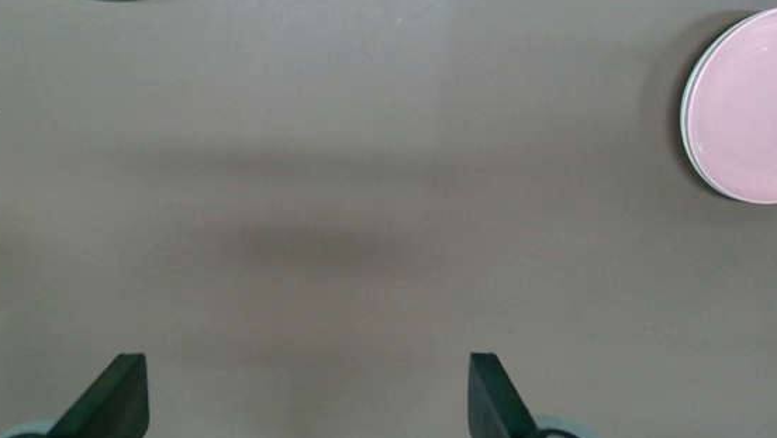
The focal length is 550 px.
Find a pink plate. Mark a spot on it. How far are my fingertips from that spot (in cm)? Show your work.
Where the fingertips would meet: at (309, 366), depth ≈ 16.4 cm
Pink plate: at (748, 106), depth ≈ 55.2 cm
Ahead = object depth - fingertip depth = 55.2 - 16.4 = 38.8 cm
Right of the fingertips ≈ 42.4 cm
Down from the fingertips ≈ -11.7 cm
Distance = sqrt(ahead^2 + right^2 + down^2) = sqrt(38.8^2 + 42.4^2 + (-11.7)^2) = 58.7 cm
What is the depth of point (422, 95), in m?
0.544
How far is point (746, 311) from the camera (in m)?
0.607
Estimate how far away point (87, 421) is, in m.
0.116
